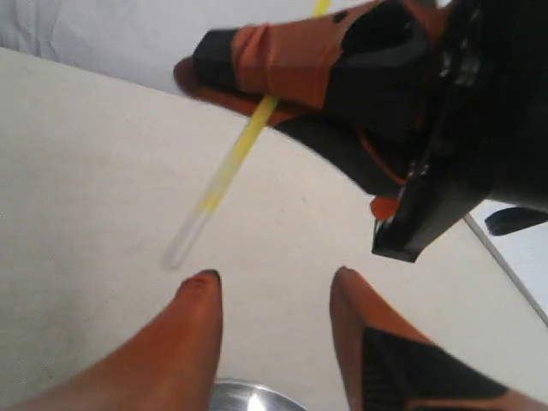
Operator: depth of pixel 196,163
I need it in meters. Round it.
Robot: Its depth is about 0.50 meters.
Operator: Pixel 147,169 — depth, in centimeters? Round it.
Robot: Somewhere near 45 centimeters.
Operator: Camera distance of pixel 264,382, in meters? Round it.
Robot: Estimated at 0.35 meters.
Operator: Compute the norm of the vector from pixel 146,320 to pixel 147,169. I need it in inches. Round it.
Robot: Best guess: 7 inches.
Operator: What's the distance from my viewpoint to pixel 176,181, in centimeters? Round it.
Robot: Close to 46 centimeters.
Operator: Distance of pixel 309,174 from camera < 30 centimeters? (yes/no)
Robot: no
